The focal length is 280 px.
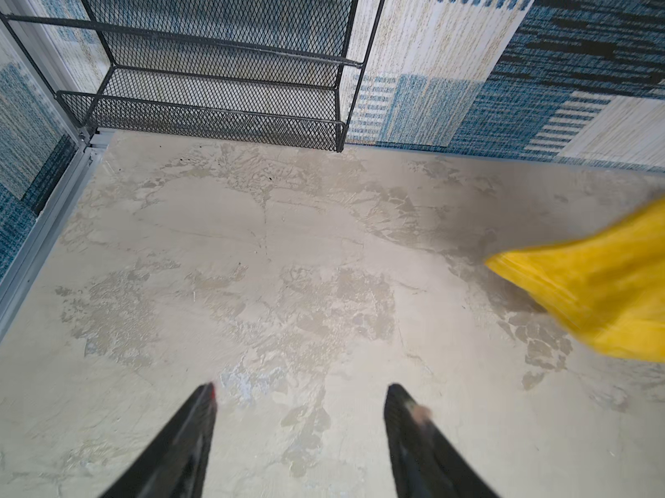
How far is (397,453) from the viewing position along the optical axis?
8.6 centimetres

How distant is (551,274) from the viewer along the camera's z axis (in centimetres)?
31.8

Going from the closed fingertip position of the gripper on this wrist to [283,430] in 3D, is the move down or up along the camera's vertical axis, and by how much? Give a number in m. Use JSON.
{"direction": "down", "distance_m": 0.117}

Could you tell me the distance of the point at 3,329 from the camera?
264mm

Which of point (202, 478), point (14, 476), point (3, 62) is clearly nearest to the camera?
point (202, 478)

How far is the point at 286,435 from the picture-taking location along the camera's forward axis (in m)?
0.272

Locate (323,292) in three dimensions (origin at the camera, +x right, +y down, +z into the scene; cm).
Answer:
(-1.4, 5.0, 34.9)

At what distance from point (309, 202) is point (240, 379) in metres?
0.239

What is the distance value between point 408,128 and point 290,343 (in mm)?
393

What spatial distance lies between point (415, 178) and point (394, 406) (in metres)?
0.428

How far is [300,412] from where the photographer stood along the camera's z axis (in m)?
0.284

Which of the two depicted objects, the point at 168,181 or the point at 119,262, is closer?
the point at 119,262

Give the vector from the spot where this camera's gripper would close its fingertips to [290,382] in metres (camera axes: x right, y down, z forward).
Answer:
(-0.035, 0.083, 0.200)

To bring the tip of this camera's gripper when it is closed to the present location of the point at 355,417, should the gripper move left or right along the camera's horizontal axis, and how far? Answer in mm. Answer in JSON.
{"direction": "right", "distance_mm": 33}

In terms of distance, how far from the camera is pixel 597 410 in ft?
1.138

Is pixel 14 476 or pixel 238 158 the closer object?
pixel 14 476

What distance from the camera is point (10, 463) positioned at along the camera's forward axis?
0.217 m

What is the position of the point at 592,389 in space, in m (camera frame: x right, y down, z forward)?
(0.290, 0.147, 0.358)

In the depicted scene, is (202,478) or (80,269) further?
(80,269)

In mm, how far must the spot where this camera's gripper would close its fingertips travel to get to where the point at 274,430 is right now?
217

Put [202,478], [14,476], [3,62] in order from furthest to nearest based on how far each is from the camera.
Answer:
[3,62] → [14,476] → [202,478]

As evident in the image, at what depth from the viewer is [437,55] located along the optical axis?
16.11 inches

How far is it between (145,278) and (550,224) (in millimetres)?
584

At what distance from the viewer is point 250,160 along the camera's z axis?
0.432 metres

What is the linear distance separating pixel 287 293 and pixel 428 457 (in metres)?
0.281

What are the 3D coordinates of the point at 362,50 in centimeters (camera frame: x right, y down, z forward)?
(3.9, -26.3, 39.5)

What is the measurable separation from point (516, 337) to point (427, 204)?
0.198 m
